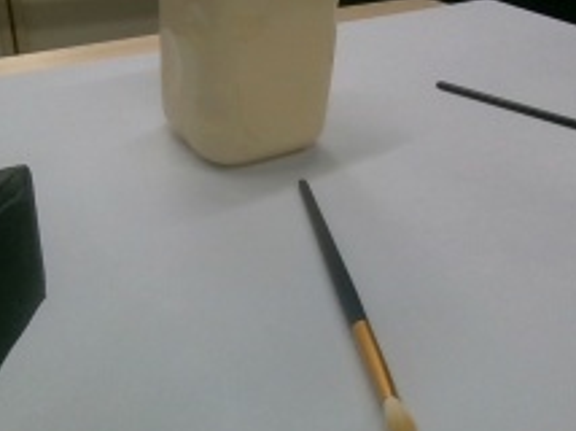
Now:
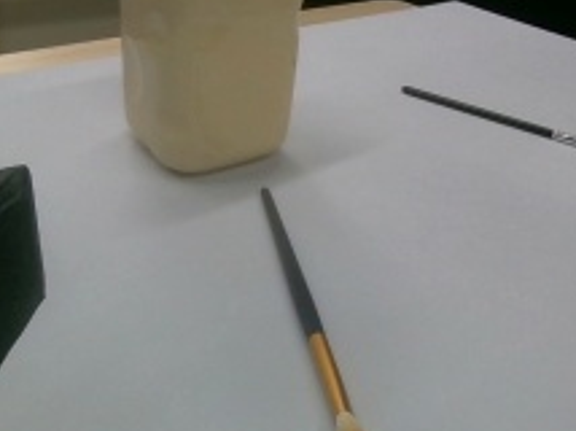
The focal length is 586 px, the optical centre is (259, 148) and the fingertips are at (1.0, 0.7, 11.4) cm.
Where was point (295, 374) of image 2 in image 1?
[338, 362]
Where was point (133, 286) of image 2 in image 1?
[172, 275]
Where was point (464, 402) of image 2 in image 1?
[511, 391]
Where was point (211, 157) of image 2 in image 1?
[249, 149]
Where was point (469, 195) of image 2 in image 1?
[509, 188]
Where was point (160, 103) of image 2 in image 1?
[199, 96]
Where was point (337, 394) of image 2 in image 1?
[383, 381]
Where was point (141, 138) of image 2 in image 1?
[179, 131]
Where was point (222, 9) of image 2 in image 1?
[262, 1]
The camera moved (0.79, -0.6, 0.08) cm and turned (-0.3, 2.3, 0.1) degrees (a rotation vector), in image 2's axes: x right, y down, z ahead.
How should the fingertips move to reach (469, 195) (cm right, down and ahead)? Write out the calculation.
Same point in image 1: (509, 188)
Lens distortion: small
With the camera's turn undone = (509, 188) rotated by (0.3, -2.3, -0.1) degrees = (482, 184)
Parallax in x = 482 - 469 = 13 px
Pixels from centre = 482 - 259 = 223 px
Depth = (focal length * move right - pixels from centre * move ahead) / parallax = (586 * 0.79 - 223 * 0.08) / 13 = (462.94 - 17.84) / 13 = 445.1 / 13 = 34.2 cm
Right of the camera = (x - centre x) * depth / focal length = (469 - 259) * 34.2 / 586 = 12.3 cm
Down from the camera = (y - centre y) * depth / focal length = (195 - 148) * 34.2 / 586 = 2.7 cm
Offset = (right, down, depth) - fingertips = (12.3, 2.7, 34.2) - (1.0, 0.7, 11.4) = (11.3, 2.0, 22.8) cm
Is that point where the fingertips would close? no
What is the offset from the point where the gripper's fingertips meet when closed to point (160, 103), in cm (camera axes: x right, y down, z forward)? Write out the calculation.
Same point in image 1: (199, 96)
Lens distortion: small
With the camera's turn undone = (199, 96) rotated by (0.3, -2.3, -0.1) degrees = (175, 93)
Parallax in x = 175 - 160 = 15 px
Pixels from centre = 175 - 259 = -84 px
Depth = (focal length * move right - pixels from centre * move ahead) / parallax = (586 * 0.79 - (-84) * 0.08) / 15 = (462.94 - (-6.72)) / 15 = 469.66 / 15 = 31.3 cm
Right of the camera = (x - centre x) * depth / focal length = (160 - 259) * 31.3 / 586 = -5.3 cm
Down from the camera = (y - centre y) * depth / focal length = (103 - 148) * 31.3 / 586 = -2.4 cm
Offset = (right, down, depth) - fingertips = (-5.3, -2.4, 31.3) - (1.0, 0.7, 11.4) = (-6.3, -3.1, 19.9) cm
Is that point where the fingertips would close? no
